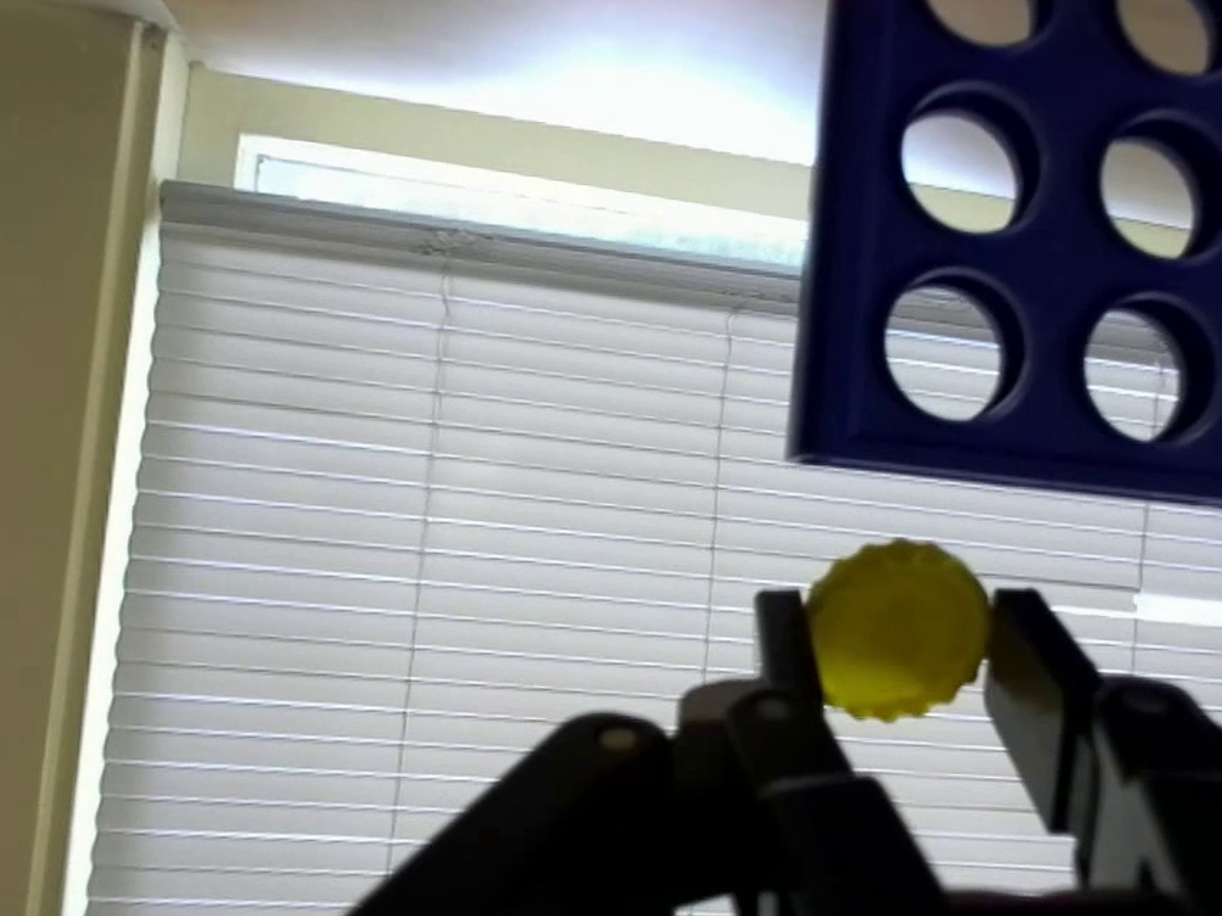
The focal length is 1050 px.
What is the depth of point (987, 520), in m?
0.763
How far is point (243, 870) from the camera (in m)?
0.661
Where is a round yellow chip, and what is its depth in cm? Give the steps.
Pixel: (896, 608)
Opposite edges: (882, 544), (920, 712)
Apparent span = √((920 − 882)² + (712 − 544)²) = 172 px
Actual span ≈ 2.7 cm
Distance from the camera = focal length × actual span ÷ apparent span = 1050 × 2.7 ÷ 172 = 16.5 cm
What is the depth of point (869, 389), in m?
0.176
